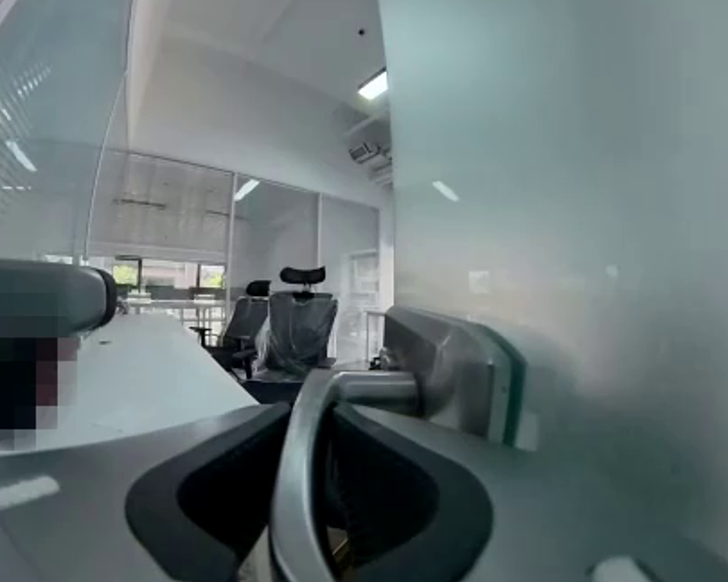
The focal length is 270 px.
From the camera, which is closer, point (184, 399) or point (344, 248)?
point (184, 399)

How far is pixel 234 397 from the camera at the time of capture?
67.0cm

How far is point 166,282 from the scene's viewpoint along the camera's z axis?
251.1 cm

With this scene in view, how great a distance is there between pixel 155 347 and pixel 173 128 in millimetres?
2595

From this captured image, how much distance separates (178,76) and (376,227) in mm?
3553

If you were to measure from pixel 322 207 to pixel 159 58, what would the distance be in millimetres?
2856

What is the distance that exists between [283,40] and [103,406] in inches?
139.19

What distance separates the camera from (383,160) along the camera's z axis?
4119mm

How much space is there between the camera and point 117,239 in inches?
81.70

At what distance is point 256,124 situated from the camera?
113.52 inches

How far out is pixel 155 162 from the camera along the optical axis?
2.237m

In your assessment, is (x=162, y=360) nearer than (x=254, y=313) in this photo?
Yes

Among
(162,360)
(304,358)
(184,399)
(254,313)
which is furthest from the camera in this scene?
(254,313)

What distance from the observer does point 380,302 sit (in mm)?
4565

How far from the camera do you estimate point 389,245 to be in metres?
4.594

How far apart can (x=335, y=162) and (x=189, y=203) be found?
2.195 m

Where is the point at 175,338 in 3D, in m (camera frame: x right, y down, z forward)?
(-1.057, 0.288, 1.304)

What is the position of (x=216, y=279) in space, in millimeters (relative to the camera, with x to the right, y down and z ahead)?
(-1710, -124, 2861)

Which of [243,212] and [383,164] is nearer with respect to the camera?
[243,212]

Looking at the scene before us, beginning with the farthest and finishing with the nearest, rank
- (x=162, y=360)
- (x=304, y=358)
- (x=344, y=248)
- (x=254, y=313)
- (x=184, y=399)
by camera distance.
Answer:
(x=344, y=248) > (x=254, y=313) > (x=304, y=358) > (x=162, y=360) > (x=184, y=399)

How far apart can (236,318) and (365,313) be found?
212.1 cm

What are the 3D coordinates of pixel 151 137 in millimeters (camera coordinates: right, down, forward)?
(-2191, -1628, 2062)

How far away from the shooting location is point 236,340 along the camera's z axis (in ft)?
7.442
